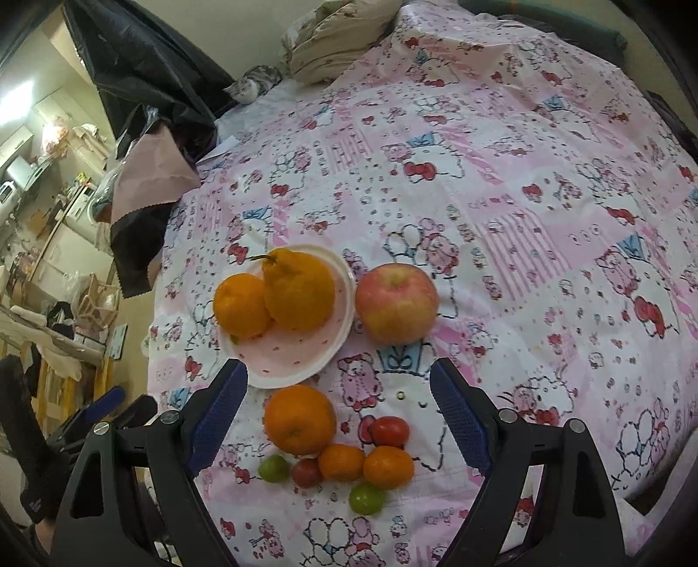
<question>Find the depth of the red apple at (396, 303). Measure in centimeters. Tell me briefly.</question>
<answer>Close to 23.0 centimetres.</answer>
<question>Judging by depth only, is the surface at (410, 445) nearer to the viewer than the pear-shaped orange citrus at (299, 290)?</question>
<answer>Yes.</answer>
<question>Distance of the pink cartoon-print cloth at (502, 175) from camera < 65 centimetres?</question>
<answer>Yes.</answer>
<question>Give me the range from the camera to the surface at (222, 90). Measure in centimeters. Tell me briefly.</question>
<answer>95.7 centimetres from the camera.</answer>
<question>Give me the depth of the surface at (302, 210). Measure in centimeters. Tell me briefly.</question>
<answer>42.2 centimetres or so.</answer>
<question>Distance of the surface at (157, 270) from the lens? Measure in centimeters. Tell me briefly.</question>
<answer>Around 53.6 centimetres.</answer>
<question>what is distance of the surface at (261, 440) to the camera
Measure in centimeters. Tell me briefly.</question>
<answer>Approximately 27.3 centimetres.</answer>
